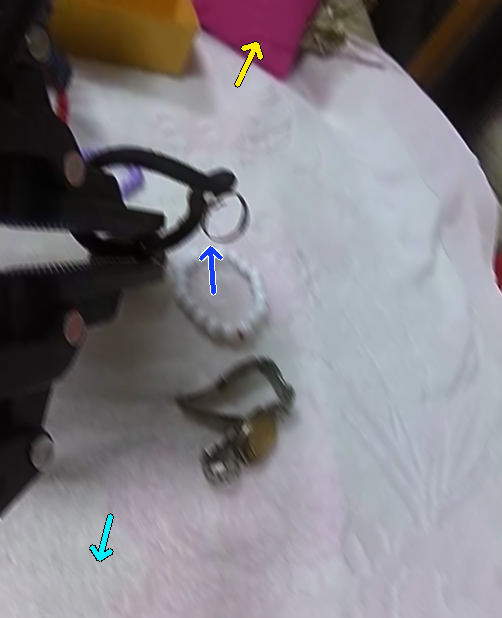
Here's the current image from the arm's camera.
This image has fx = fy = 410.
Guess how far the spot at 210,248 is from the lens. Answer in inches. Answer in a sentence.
The depth is 11.0in.
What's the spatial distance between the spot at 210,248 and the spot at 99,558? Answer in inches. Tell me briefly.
Roughly 8.2in.
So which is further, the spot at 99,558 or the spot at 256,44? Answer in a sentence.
The spot at 256,44 is further.
